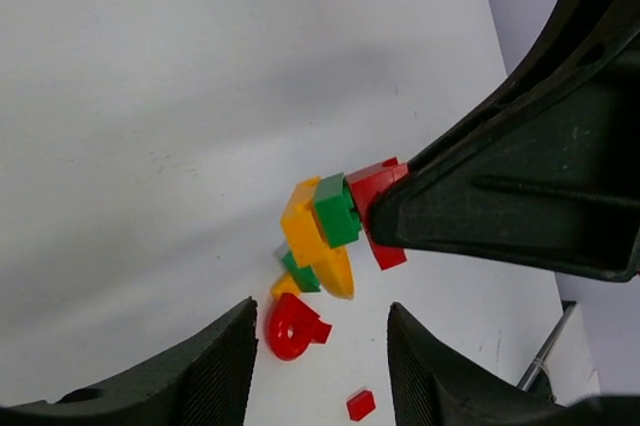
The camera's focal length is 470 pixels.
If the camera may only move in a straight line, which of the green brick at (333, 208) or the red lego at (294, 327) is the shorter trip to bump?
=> the green brick
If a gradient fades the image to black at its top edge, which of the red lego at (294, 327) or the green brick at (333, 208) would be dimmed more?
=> the green brick
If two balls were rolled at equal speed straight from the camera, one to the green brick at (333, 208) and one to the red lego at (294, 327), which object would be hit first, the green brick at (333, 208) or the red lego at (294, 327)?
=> the green brick
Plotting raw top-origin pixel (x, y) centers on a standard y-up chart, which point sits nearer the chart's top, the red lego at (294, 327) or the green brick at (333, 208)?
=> the red lego
